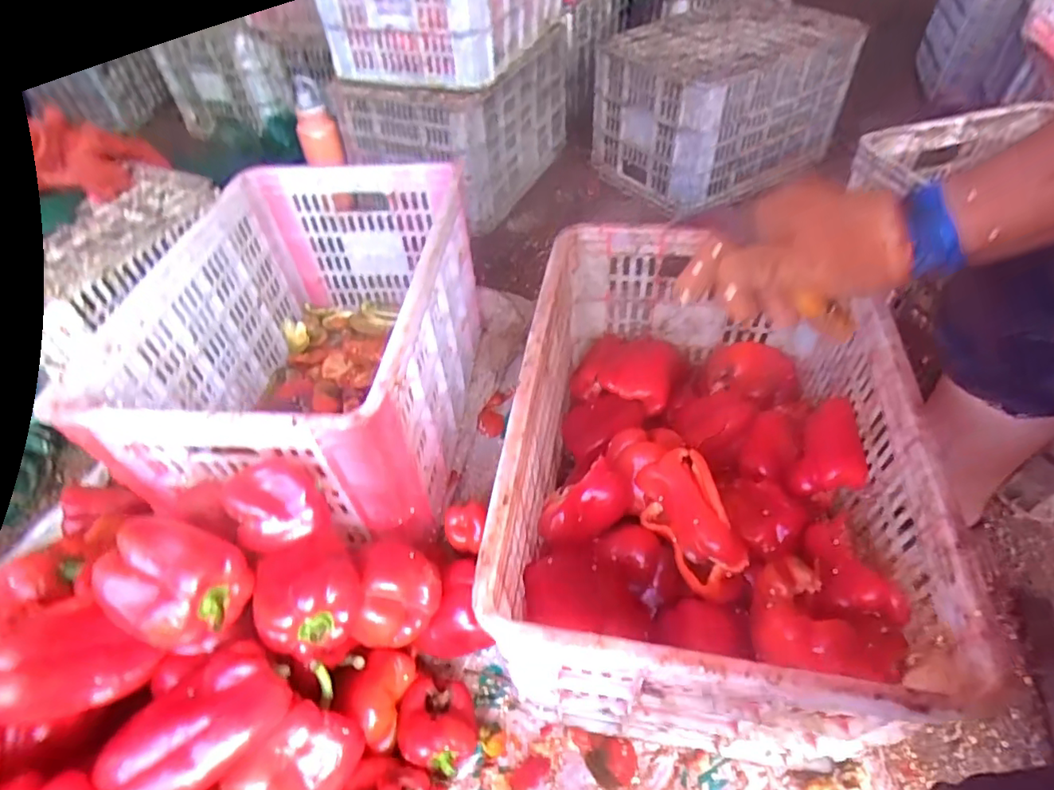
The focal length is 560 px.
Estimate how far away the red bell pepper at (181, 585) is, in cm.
49.4
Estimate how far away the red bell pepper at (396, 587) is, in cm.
57.9
